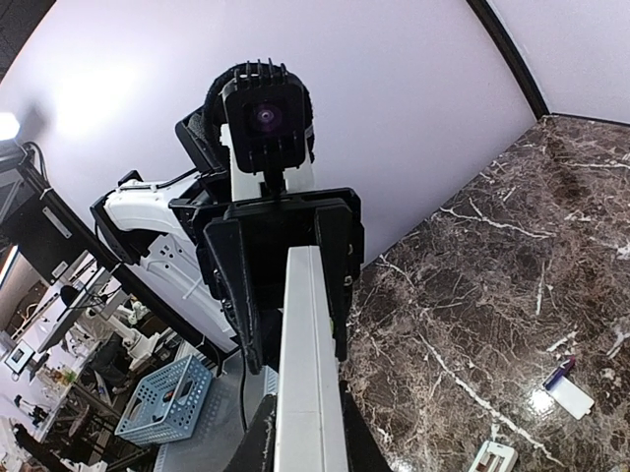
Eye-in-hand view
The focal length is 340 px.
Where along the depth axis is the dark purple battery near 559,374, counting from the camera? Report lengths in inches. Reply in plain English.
The camera is separated from the dark purple battery near 559,374 by 9.9 inches.
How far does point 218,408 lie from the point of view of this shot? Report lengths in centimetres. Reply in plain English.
Point 218,408 has a depth from the camera of 65.3 centimetres.
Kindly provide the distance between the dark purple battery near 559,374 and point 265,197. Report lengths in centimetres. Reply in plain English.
The vector from the dark purple battery near 559,374 to point 265,197 has a length of 32.5 centimetres.
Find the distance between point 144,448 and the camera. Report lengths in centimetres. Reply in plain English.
The estimated depth of point 144,448 from the camera is 67.1 centimetres.
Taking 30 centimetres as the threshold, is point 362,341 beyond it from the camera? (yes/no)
Yes.
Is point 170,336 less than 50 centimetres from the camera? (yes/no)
No.
